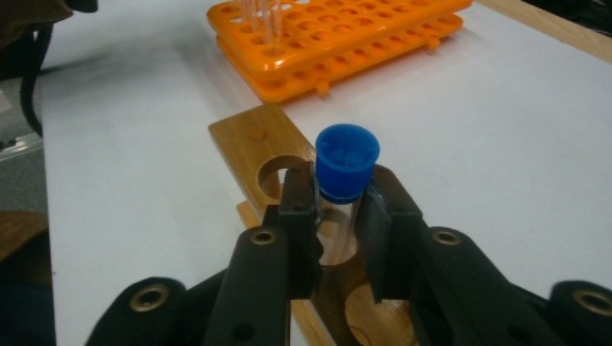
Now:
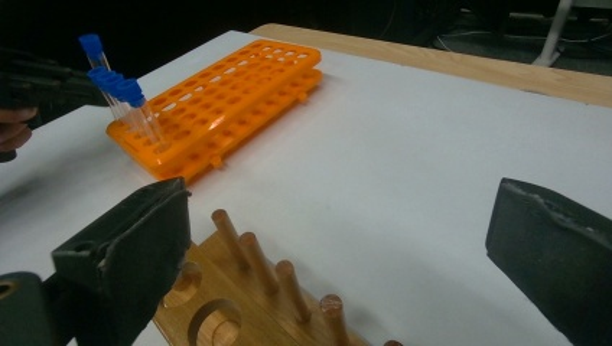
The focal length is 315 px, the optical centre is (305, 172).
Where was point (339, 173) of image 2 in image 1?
[465, 148]
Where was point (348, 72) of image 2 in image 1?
[489, 31]
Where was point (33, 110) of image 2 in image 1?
out of view
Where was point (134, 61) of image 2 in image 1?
out of view
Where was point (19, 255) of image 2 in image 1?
[94, 122]
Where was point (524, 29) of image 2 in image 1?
out of view
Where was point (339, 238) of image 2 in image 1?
[456, 224]
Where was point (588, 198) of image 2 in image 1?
out of view
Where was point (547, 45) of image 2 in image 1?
out of view
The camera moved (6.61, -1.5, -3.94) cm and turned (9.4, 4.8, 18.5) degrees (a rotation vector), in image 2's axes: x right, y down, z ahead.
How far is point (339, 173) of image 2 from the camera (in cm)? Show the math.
Match in image 1: (465, 148)
Lens distortion: small
Without the rotation = (465, 148) rotated by (-9.4, -4.8, -18.5) degrees = (425, 156)
Parallax in x = 425 - 339 = 86 px
Pixels from centre = 425 - 305 = 120 px
Depth = (focal length · move right - pixels from centre · move ahead) / parallax = (315 · 6.61 - 120 · (-3.94)) / 86 = (2082.15 - (-472.8)) / 86 = 2554.95 / 86 = 29.7 cm
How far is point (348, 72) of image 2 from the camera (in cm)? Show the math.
Match in image 1: (489, 31)
Lens distortion: small
Without the rotation = (489, 31) rotated by (-9.4, -4.8, -18.5) degrees = (405, 52)
Parallax in x = 405 - 348 = 57 px
Pixels from centre = 405 - 305 = 100 px
Depth = (focal length · move right - pixels from centre · move ahead) / parallax = (315 · 6.61 - 100 · (-3.94)) / 57 = (2082.15 - (-394)) / 57 = 2476.15 / 57 = 43.4 cm
